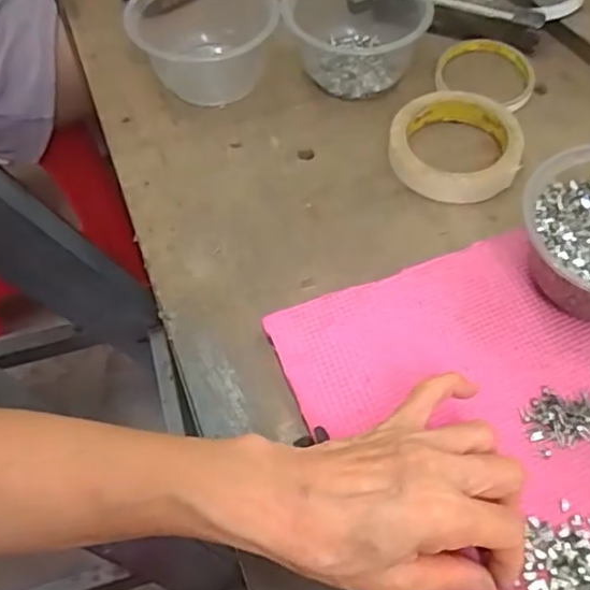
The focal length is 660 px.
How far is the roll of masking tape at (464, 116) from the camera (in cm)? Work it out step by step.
Opposite edges: (388, 148), (524, 148)
Actual size ≈ 10.4 cm
Size in the image = 524 - 388 = 136 px
Distance from the camera = focal length × actual size / size in the image = 660 × 10.4 / 136 = 50.5 cm
